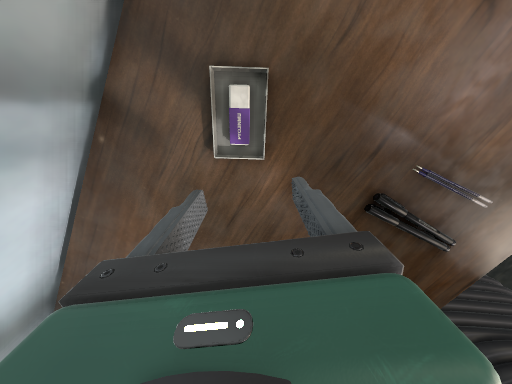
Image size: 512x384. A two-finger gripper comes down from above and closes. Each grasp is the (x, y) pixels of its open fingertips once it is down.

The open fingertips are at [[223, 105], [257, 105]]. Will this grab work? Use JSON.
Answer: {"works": true}

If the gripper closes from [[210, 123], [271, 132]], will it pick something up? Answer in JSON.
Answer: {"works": false, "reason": "blocked"}

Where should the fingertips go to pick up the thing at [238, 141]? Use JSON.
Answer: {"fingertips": [[223, 118], [258, 117]]}

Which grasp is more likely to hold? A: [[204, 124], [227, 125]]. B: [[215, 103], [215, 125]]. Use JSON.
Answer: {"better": "A", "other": "too_narrow"}

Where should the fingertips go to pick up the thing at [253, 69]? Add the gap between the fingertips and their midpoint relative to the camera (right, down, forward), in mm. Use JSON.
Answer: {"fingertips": [[204, 115], [225, 116]], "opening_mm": 24, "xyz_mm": [-47, -87, 214]}

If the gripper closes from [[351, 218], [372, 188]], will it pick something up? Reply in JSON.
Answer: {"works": false, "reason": "slips"}

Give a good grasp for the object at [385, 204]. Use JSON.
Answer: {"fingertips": [[398, 236], [423, 210]]}

